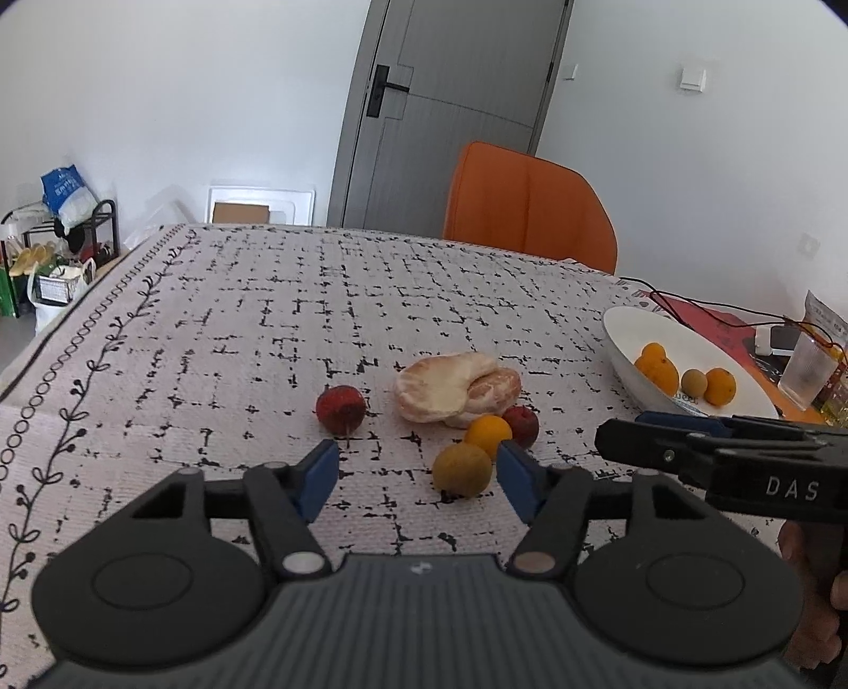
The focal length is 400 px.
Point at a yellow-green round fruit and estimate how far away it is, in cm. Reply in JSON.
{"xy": [460, 467], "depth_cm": 17.5}
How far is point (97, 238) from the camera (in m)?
1.240
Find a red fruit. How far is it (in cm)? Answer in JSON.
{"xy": [339, 407], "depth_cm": 19.1}
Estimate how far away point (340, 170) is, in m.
1.511
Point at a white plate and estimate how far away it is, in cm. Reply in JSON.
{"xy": [628, 326], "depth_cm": 34.9}
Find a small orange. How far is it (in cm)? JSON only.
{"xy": [720, 393], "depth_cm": 29.3}
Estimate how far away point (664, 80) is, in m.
0.878
